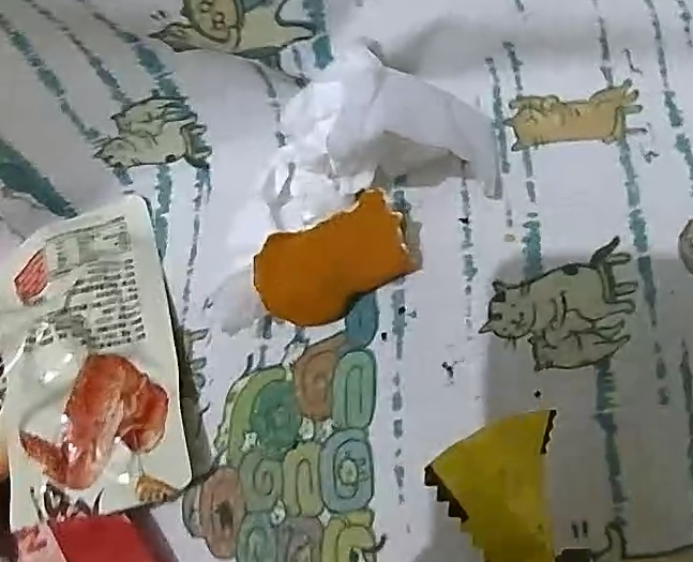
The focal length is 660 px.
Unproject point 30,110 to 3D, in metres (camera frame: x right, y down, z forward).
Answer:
(-0.113, -0.062, 0.206)

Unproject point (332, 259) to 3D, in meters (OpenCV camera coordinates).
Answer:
(-0.004, -0.006, 0.186)

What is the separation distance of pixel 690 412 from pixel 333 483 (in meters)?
0.097

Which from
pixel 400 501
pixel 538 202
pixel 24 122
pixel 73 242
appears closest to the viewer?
pixel 400 501

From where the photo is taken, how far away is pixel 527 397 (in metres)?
0.164

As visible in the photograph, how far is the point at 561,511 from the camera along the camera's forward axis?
149mm

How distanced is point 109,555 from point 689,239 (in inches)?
7.66

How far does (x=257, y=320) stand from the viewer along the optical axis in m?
0.206

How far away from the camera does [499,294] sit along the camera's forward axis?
180 millimetres

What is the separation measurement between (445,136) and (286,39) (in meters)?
0.058

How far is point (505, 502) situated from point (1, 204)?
23.1 centimetres

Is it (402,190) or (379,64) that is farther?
(402,190)

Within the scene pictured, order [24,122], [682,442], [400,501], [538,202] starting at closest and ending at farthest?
[682,442], [400,501], [538,202], [24,122]

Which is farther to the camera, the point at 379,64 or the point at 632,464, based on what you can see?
the point at 379,64

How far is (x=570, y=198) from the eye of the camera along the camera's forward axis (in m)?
0.184

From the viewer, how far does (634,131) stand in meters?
0.184

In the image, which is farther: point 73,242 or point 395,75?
point 73,242

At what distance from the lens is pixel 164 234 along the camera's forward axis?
239 mm

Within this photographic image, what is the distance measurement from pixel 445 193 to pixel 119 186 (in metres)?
0.131

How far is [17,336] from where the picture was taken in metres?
0.214

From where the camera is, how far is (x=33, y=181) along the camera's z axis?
234 mm

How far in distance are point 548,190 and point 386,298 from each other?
0.057 m

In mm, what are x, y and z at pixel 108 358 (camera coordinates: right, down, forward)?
(-79, 22, 206)
